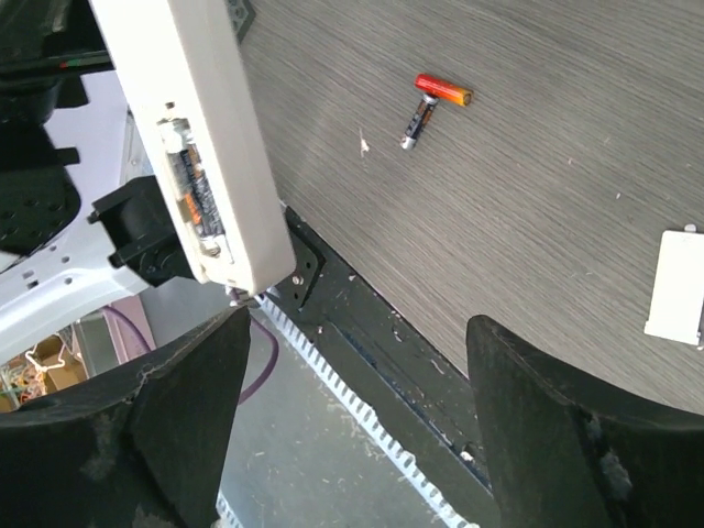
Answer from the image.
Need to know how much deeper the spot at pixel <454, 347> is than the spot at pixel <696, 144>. 12.9 cm.
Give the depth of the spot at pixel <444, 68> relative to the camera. 32.8 cm.
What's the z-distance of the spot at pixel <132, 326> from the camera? 71.7 cm.
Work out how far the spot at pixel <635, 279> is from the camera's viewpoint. 27.0 cm.
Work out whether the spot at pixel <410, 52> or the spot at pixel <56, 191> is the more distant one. The spot at pixel <410, 52>.
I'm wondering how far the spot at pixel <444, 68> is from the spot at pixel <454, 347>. 20.4 cm.
